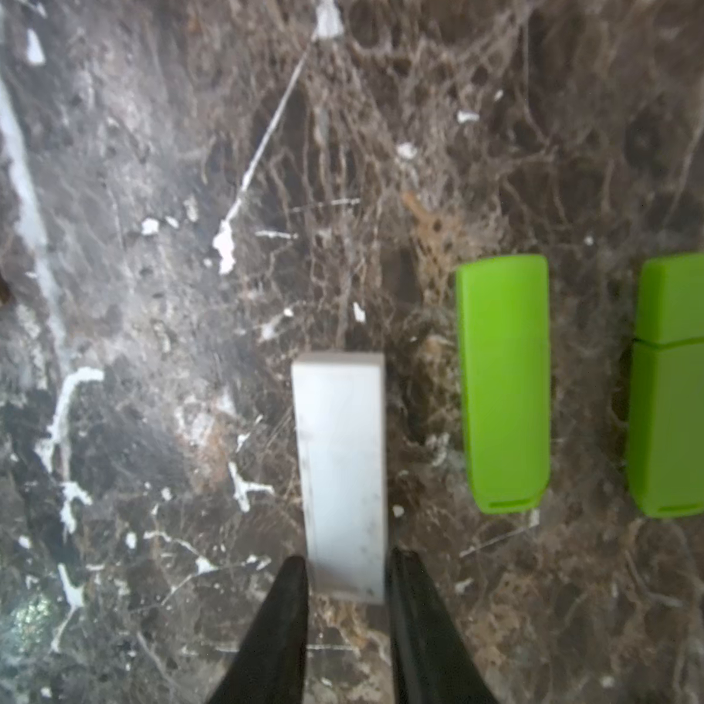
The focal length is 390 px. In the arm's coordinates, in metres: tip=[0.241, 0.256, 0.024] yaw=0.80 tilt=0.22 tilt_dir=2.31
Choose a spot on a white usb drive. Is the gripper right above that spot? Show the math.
White usb drive: pixel (341, 470)
Where the gripper would land: (353, 574)
Error right in the image: about -0.003 m
Error up in the image: about 0.029 m
Image right, in the arm's axes = (cos(yaw), sin(yaw)) = (cos(0.80), sin(0.80)) = (0.697, 0.717)
Image up, in the arm's axes = (-sin(yaw), cos(yaw)) = (-0.717, 0.697)
Move = error right * image right + error up * image up = -0.003 * (0.697, 0.717) + 0.029 * (-0.717, 0.697) = (-0.023, 0.018) m
New position = tip + move = (0.241, 0.256) + (-0.023, 0.018) = (0.218, 0.274) m
Length of the move = sqrt((-0.023)^2 + 0.018^2) = 0.029 m
Lined up (within 0.02 m)? 0.029 >= 0.02, so no
